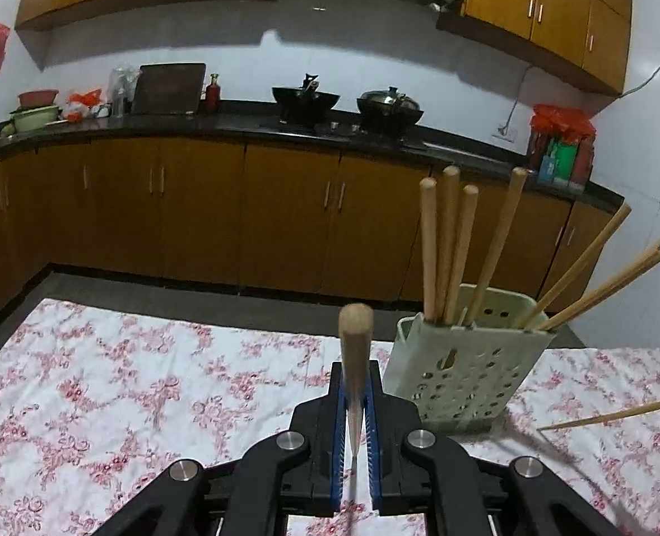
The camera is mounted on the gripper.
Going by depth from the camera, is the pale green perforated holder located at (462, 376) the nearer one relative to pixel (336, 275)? yes
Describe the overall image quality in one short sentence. The image is slightly soft and grainy, but the main objects are clear.
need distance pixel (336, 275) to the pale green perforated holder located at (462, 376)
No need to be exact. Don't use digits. four feet
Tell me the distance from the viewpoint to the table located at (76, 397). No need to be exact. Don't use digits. one foot
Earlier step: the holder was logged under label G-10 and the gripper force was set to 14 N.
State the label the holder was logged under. G-10
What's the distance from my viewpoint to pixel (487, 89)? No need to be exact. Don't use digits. six feet
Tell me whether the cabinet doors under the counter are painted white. No, they are brown.
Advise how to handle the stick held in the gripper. Keep a steady grip and mind the pointed end.
